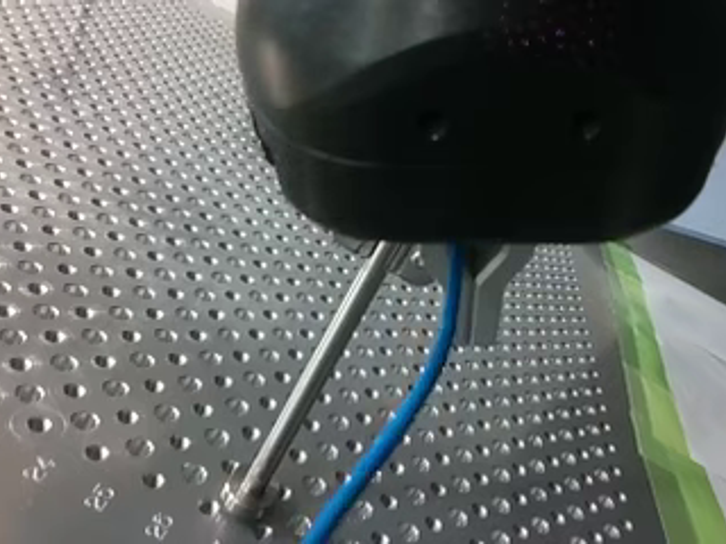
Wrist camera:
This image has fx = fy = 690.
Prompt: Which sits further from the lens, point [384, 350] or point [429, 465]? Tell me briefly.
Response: Point [384, 350], I'd say.

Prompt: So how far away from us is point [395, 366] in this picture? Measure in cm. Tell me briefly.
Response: 35.1 centimeters from the camera.

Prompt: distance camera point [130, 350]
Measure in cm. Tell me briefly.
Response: 27.6 centimeters from the camera.

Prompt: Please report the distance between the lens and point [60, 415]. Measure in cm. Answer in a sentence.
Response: It's about 23.5 centimeters away.

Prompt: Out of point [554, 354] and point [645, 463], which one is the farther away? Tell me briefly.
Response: Probably point [554, 354].

